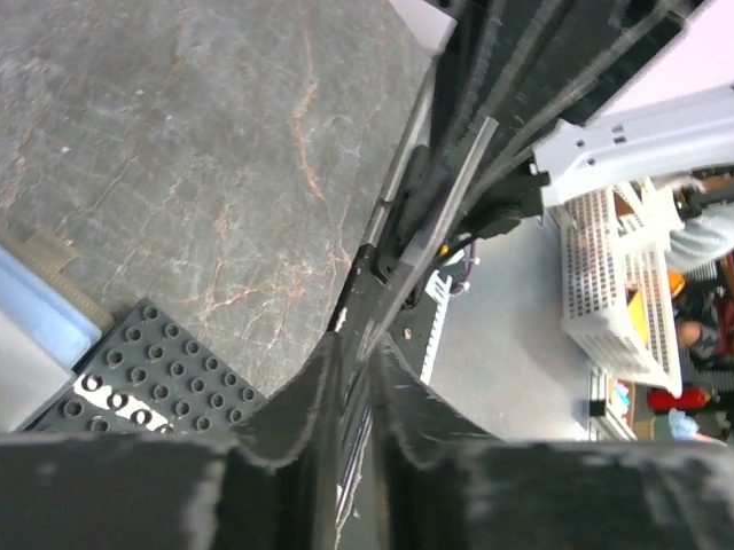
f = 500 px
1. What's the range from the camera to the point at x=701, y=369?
3.184 m
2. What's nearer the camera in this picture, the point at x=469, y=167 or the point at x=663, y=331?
The point at x=469, y=167
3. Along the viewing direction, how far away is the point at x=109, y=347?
0.264 m
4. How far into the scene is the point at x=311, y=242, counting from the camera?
0.423 m
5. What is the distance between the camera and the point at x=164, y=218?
0.328 m
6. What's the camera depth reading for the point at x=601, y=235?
0.774 m
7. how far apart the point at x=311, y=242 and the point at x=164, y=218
0.129 m
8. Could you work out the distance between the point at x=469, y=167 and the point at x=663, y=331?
0.883 m
